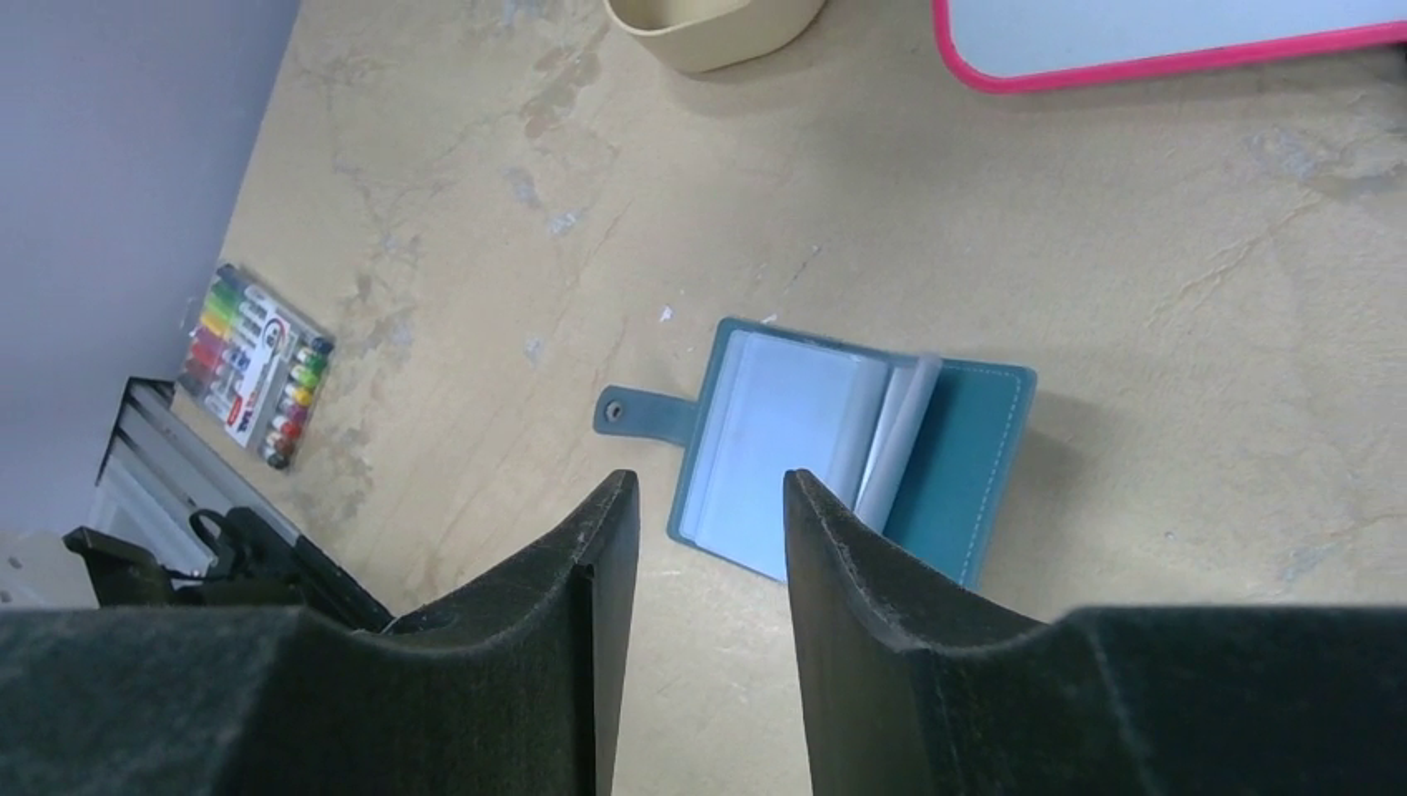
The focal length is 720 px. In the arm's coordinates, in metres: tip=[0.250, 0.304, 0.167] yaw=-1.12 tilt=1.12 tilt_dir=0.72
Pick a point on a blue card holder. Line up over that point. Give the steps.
Blue card holder: pixel (939, 521)
Spot straight below the gripper: (903, 503)
Error right in the image ~ 0.024 m
Error up in the image ~ -0.007 m
Image right, in the arm's axes = (cos(yaw), sin(yaw)) = (cos(-1.12), sin(-1.12)) = (0.436, -0.900)
Image up, in the arm's axes = (-sin(yaw), cos(yaw)) = (0.900, 0.436)
Move = error right * image right + error up * image up = 0.024 * (0.436, -0.900) + (-0.007) * (0.900, 0.436) = (0.004, -0.025) m
Target = tip + move = (0.250, 0.304) + (0.004, -0.025) = (0.254, 0.279) m
Length of the move = sqrt(0.004**2 + (-0.025)**2) = 0.025 m
Lined up to begin with (within 0.02 m)? 0.025 >= 0.02, so no
